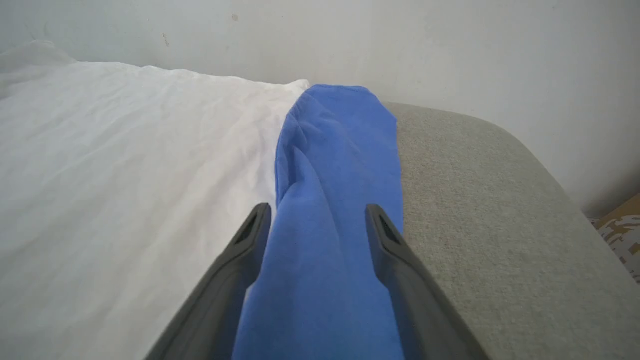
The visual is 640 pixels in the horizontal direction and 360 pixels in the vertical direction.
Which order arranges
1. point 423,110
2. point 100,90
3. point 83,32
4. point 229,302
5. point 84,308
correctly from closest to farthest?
point 229,302 → point 84,308 → point 100,90 → point 423,110 → point 83,32

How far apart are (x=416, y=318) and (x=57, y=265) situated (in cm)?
15.5

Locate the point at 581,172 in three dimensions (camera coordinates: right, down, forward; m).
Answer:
(0.597, -0.012, 0.529)

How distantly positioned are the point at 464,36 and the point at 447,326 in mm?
440

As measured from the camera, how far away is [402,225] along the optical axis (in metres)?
0.156

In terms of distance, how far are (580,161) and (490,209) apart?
53.9 centimetres

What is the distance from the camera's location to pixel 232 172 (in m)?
0.166

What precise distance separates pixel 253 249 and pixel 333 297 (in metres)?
0.044

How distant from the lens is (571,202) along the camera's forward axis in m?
0.249

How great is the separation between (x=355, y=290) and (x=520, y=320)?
3.96 inches

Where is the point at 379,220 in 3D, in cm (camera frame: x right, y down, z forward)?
(2.5, 1.7, 10.0)

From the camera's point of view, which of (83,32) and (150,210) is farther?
(83,32)

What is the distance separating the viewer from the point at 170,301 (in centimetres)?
10.6

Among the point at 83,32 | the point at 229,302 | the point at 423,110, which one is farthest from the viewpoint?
the point at 83,32

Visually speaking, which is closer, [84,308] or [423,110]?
[84,308]

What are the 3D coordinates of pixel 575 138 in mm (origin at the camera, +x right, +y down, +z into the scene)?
(516, -80, 468)

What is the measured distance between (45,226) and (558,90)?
0.654 meters

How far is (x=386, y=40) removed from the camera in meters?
0.378

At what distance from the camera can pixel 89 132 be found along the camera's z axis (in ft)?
0.581

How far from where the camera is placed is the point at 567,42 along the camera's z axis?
35.4cm

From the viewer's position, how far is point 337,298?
0.104 metres

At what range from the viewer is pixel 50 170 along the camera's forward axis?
146 mm

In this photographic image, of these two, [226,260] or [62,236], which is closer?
[226,260]
